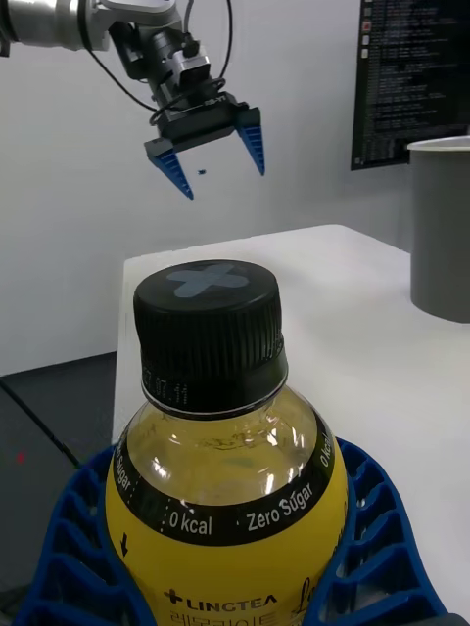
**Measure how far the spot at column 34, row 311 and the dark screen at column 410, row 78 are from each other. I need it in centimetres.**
roughly 185.5cm

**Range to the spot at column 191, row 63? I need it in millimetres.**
The camera is 458mm from the spot at column 191, row 63.

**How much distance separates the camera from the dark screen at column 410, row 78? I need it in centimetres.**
Roughly 147.1cm.

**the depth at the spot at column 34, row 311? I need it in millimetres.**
Approximately 1760mm.

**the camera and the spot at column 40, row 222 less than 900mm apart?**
no

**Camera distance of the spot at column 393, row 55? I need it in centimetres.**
Depth: 141.2cm.

